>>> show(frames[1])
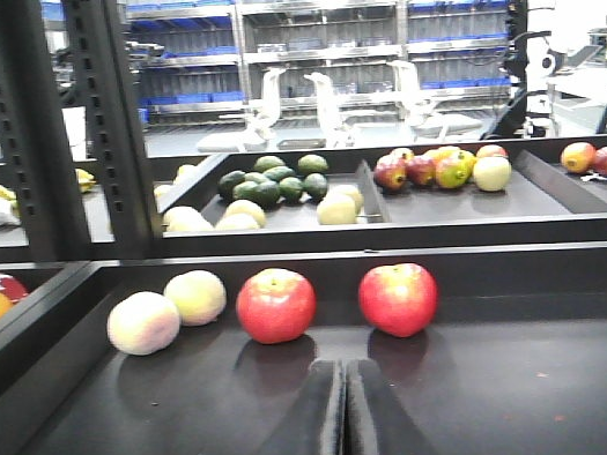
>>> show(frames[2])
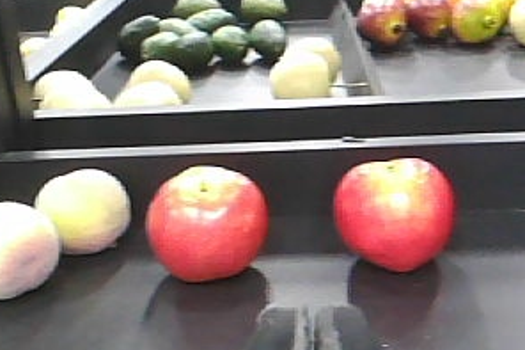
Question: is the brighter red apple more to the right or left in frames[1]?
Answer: Right

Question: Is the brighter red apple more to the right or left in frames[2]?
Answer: Right

